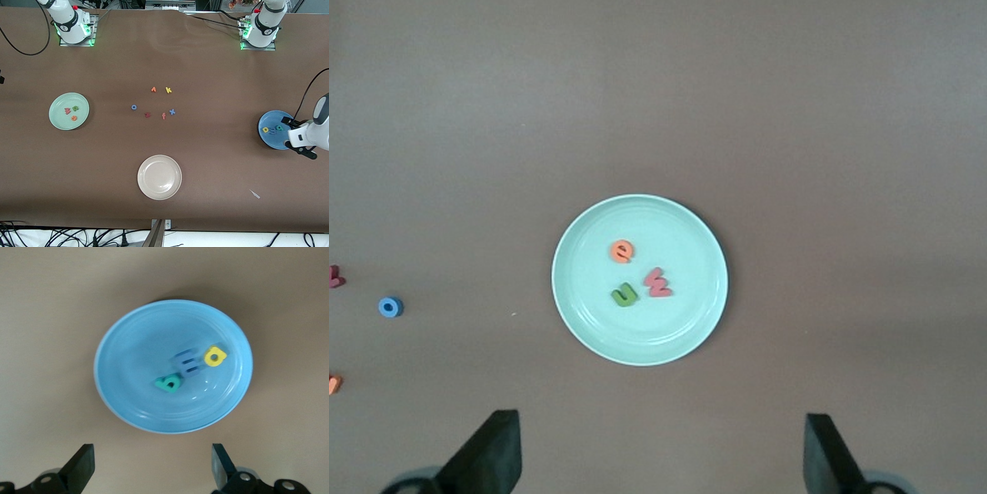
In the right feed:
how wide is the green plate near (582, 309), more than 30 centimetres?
No.

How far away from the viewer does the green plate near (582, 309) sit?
~57.1 centimetres.

